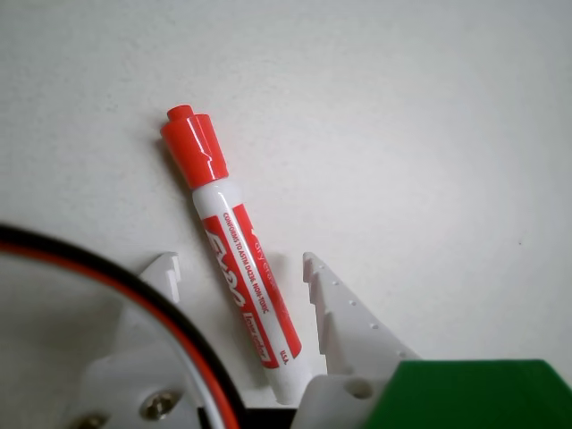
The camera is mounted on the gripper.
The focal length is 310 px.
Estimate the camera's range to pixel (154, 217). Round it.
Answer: I'd say 13 cm.
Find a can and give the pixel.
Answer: I can't see the can here.
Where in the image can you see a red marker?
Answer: (234, 254)
